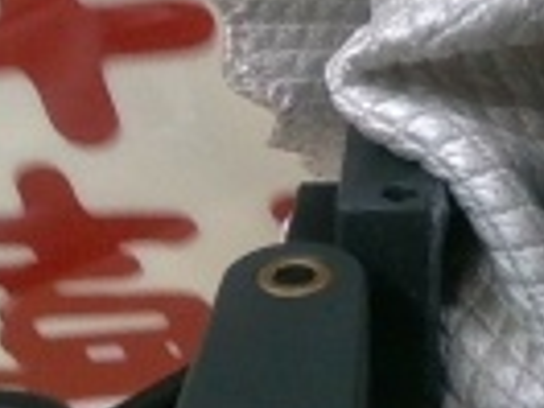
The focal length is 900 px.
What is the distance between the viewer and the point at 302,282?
7.5 cm

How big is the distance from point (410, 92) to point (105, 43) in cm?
5.1

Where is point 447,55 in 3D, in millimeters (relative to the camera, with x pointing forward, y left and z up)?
(81, -16, 14)

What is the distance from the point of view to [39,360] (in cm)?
15.8

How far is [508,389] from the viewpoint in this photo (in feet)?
0.256

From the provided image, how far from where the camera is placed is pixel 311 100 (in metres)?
0.097

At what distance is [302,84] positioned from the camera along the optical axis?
96mm

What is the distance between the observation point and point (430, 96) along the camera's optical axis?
83 millimetres

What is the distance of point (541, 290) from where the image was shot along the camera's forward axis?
0.078 metres

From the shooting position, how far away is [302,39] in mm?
93

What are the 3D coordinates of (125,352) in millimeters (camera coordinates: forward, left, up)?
(156, 23, -24)

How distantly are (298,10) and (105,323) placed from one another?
0.078m

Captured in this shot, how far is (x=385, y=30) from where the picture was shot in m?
0.081

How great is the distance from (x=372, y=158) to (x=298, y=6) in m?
0.019

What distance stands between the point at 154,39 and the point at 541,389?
0.060m

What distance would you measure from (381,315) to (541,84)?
2.9 cm

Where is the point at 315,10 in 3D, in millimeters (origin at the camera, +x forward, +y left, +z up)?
(91, -5, 20)
